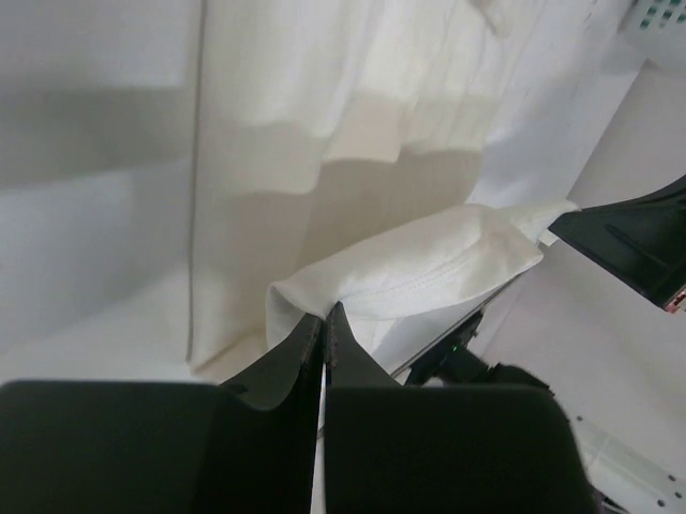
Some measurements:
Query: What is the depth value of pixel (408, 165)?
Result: approx. 10.4 inches
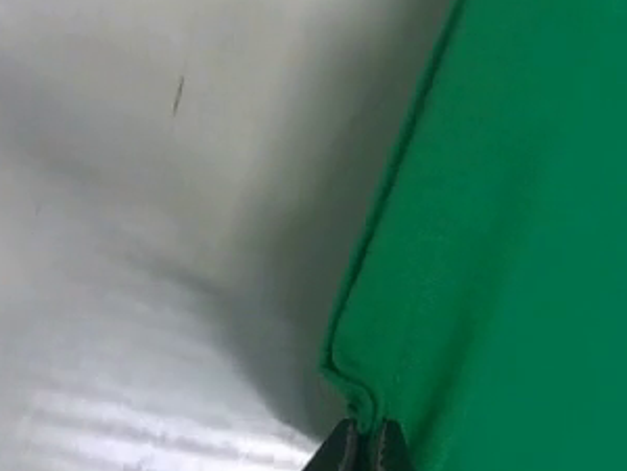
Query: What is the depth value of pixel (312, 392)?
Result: approx. 8.1 inches
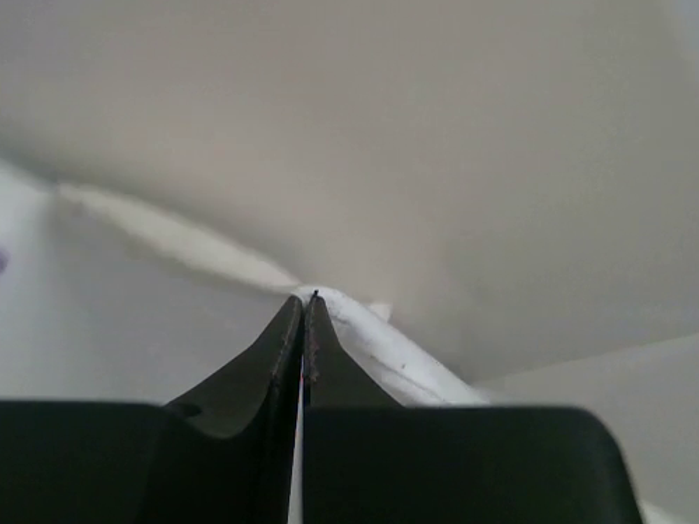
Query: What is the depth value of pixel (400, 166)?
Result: approx. 21.3 inches
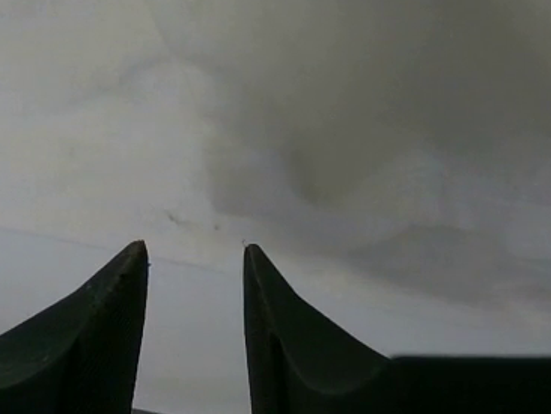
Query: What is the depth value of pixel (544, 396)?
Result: approx. 1.4 inches
